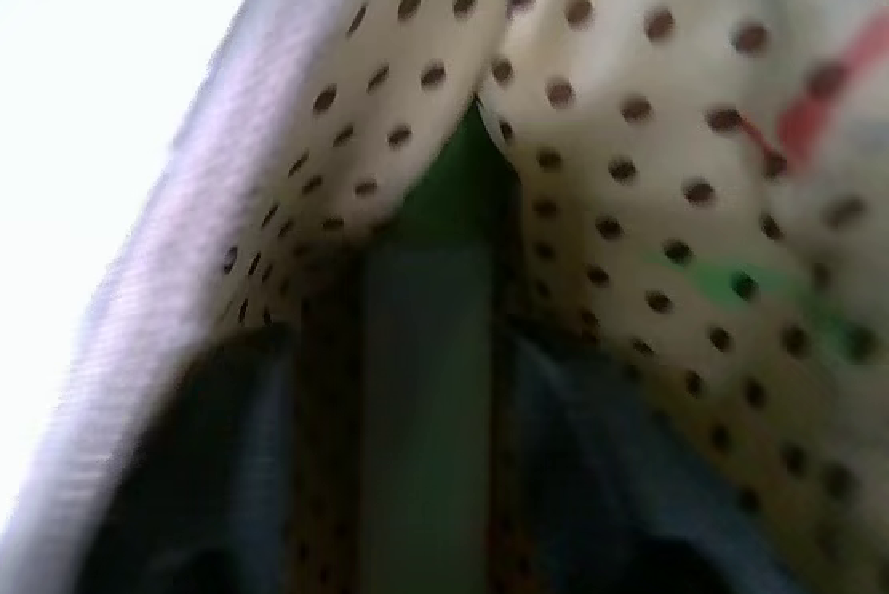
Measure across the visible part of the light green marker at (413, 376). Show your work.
Real span ≈ 2.0 cm
Edges: (363, 374), (491, 381)
Apparent span = √((491 − 363)² + (381 − 374)²) = 128 px
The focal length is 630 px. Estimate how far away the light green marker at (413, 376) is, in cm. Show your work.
Distance = focal length × real span / apparent span = 630 × 2.0 / 128 = 9.8 cm
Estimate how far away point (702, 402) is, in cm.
8.1
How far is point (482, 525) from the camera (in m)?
0.103
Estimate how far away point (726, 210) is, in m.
0.079
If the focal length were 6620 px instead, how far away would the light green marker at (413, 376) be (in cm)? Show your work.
Distance = focal length × real span / apparent span = 6620 × 2.0 / 128 = 103.4 cm
